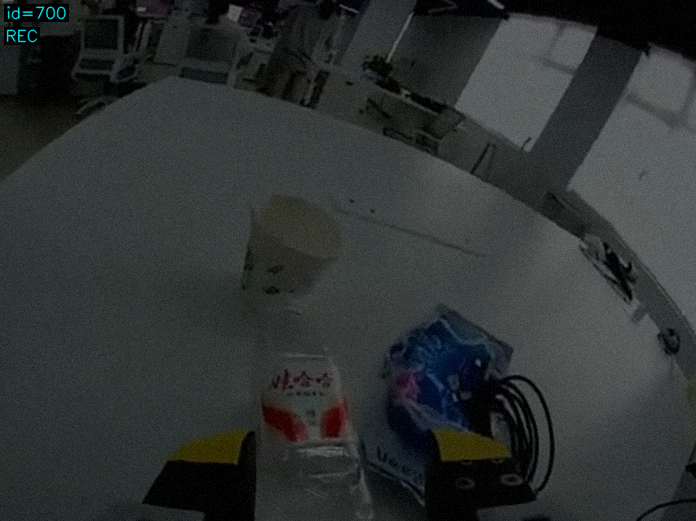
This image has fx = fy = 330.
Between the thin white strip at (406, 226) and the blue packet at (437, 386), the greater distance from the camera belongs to the thin white strip.
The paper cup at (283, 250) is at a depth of 210 mm.
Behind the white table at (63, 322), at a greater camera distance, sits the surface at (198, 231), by 137 mm.
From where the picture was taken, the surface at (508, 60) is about 3326 mm away.
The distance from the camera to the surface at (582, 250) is 1228 mm.
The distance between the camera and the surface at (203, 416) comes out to 175 mm.
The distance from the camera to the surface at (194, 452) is 81 mm.
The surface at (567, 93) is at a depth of 2453 mm.
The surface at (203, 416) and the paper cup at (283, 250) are 119 mm apart.
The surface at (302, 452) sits 139 mm from the camera.
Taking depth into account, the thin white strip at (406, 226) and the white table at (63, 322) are 457 mm apart.
